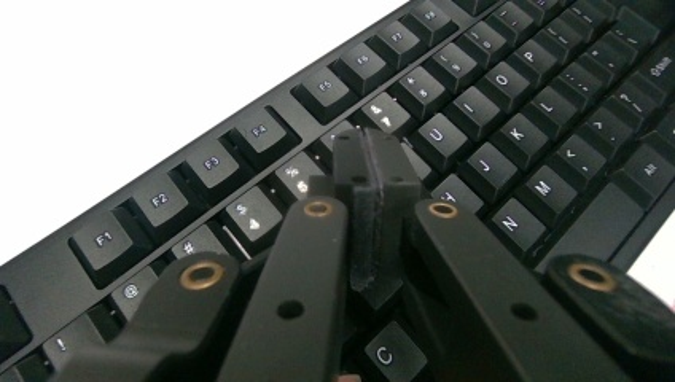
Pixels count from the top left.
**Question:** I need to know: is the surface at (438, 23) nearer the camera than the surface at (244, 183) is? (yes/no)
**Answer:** No.

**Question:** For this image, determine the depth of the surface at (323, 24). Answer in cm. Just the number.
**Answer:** 16.5

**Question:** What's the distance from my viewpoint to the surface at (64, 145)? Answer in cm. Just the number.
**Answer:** 13.2

